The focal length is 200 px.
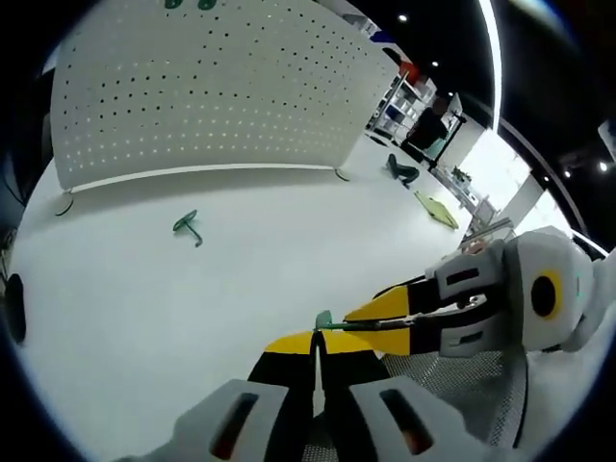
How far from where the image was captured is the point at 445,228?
701 millimetres

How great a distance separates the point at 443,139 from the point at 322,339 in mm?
2305

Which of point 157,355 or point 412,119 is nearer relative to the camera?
point 157,355

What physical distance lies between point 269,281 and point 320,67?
0.389 meters

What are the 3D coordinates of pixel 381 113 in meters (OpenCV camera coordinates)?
(1.204, -2.153, 2.955)

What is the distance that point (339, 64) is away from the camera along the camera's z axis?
30.2 cm

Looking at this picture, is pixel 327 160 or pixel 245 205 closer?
pixel 245 205

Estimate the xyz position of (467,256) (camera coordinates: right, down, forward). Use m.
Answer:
(0.102, 0.014, 0.106)

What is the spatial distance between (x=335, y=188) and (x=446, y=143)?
190.1 cm

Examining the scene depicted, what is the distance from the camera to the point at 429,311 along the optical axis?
0.373 feet

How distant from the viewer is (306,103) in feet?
1.152

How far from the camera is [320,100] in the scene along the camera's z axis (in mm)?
362

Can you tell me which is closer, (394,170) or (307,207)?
(307,207)

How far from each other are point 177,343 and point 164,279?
0.075 metres

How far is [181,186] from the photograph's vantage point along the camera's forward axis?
11.31 inches

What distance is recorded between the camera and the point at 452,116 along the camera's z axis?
145.8 cm

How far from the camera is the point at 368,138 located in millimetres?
1306
